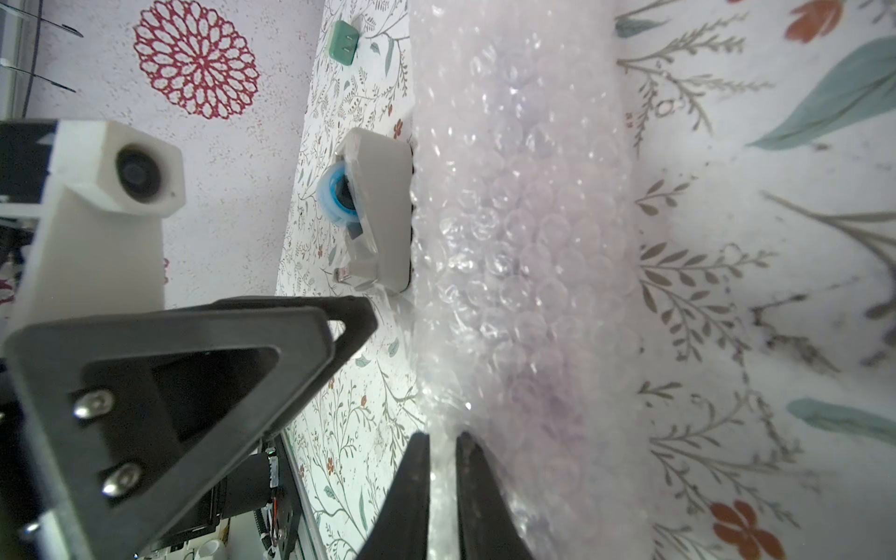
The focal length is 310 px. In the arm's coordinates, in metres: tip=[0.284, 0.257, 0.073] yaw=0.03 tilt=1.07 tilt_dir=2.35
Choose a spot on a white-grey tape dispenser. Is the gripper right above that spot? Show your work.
White-grey tape dispenser: pixel (381, 212)
Where the gripper would land: (453, 451)
Gap right in the picture ~ -0.116 m
Gap up in the picture ~ 0.122 m
Picture right, in the arm's axes = (cos(yaw), sin(yaw)) = (cos(0.03), sin(0.03)) = (1.000, 0.030)
Picture up, in the arm's axes = (-sin(yaw), cos(yaw)) = (-0.030, 1.000)
Move = gap right * picture right + gap up * picture up = -0.116 * (1.000, 0.030) + 0.122 * (-0.030, 1.000) = (-0.120, 0.119) m
Goal = tip + move = (0.284, 0.257) + (-0.120, 0.119) = (0.164, 0.376) m
Length of the move = sqrt((-0.120)**2 + 0.119**2) = 0.169 m
Lined up (within 0.02 m)? 0.169 >= 0.02, so no
